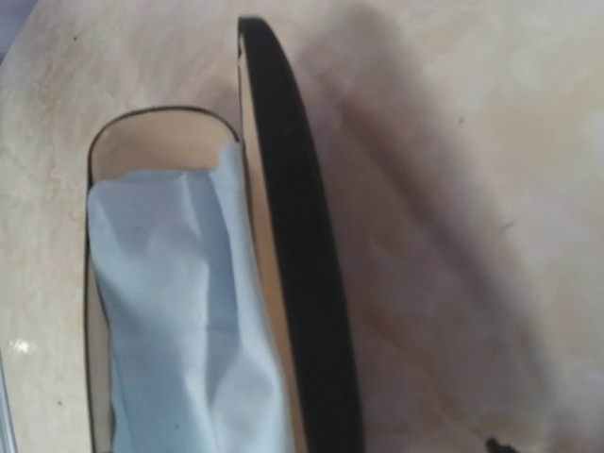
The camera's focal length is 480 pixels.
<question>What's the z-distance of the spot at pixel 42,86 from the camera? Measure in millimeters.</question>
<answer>384 millimeters</answer>
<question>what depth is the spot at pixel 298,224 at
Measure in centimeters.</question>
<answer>10.9 centimeters</answer>
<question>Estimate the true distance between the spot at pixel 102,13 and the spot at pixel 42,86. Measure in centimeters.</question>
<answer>9.3 centimeters</answer>
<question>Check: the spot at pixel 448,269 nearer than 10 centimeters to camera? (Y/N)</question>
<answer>N</answer>
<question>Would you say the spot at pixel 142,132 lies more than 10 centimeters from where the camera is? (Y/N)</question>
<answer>Y</answer>
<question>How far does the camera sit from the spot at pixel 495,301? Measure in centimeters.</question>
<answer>12.3 centimeters</answer>
